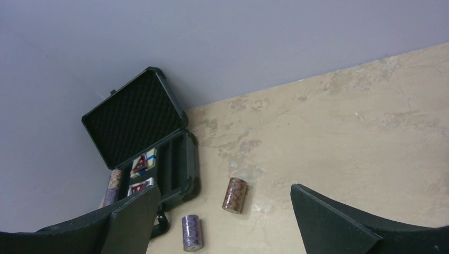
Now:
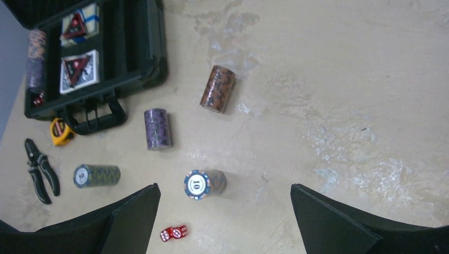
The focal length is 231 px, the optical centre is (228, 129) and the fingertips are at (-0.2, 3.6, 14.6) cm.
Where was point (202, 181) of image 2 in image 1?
out of view
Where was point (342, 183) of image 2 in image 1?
out of view
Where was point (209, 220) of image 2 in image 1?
out of view
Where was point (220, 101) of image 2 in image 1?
[236, 203]
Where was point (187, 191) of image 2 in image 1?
out of view
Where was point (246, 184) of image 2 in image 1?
out of view
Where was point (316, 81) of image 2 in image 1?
[306, 179]
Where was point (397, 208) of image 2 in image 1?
out of view
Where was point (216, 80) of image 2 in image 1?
[233, 187]
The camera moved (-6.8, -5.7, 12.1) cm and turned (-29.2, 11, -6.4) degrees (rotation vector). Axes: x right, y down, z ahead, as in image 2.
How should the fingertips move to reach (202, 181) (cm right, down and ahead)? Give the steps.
Match in image 1: out of view, so can't triangulate
Depth ~ 30.8 cm
Right of the camera = (x - centre x) * depth / focal length = (202 - 228) * 30.8 / 231 = -3.5 cm
Down from the camera = (y - centre y) * depth / focal length = (181 - 129) * 30.8 / 231 = 6.9 cm
From the fingertips = (right, down, depth) - fingertips = (-3.5, 6.9, 30.8) - (-0.2, 3.6, 14.6) = (-3.3, 3.3, 16.2) cm
Would the fingertips close on that exact spot? no
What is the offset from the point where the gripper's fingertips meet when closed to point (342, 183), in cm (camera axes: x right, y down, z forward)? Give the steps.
Match in image 1: out of view, so can't triangulate
Depth ~ 31.1 cm
Right of the camera ~ 15.6 cm
Down from the camera ~ 7.4 cm
From the fingertips = (right, down, depth) - fingertips = (15.6, 7.4, 31.1) - (-0.2, 3.6, 14.6) = (15.8, 3.8, 16.5) cm
Would the fingertips close on that exact spot? no
